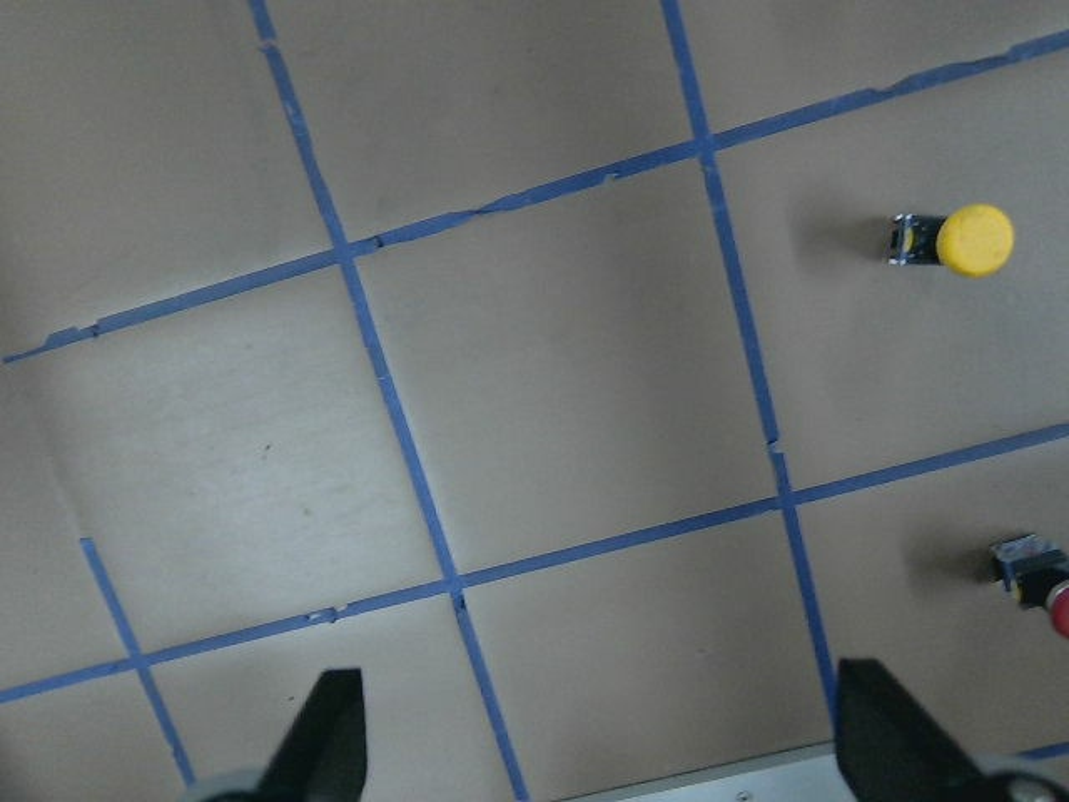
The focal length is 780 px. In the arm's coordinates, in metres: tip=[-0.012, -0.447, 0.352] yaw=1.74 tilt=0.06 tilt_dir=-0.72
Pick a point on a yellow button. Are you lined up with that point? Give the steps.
Yellow button: at (974, 243)
Where the gripper would land: (584, 405)
Gap right in the picture ≈ 0.207 m
Gap up in the picture ≈ 0.096 m
Picture right, in the arm's axes = (cos(yaw), sin(yaw)) = (cos(1.74), sin(1.74)) = (-0.168, 0.986)
Picture up, in the arm's axes = (-sin(yaw), cos(yaw)) = (-0.986, -0.168)
Move = gap right × picture right + gap up × picture up = 0.207 × (-0.168, 0.986) + 0.096 × (-0.986, -0.168) = (-0.129, 0.188) m
New position = tip + move = (-0.012, -0.447) + (-0.129, 0.188) = (-0.141, -0.259) m
Length of the move = √((-0.129)² + 0.188²) = 0.228 m
Lined up (within 0.02 m)? 0.228 ≥ 0.02, so no
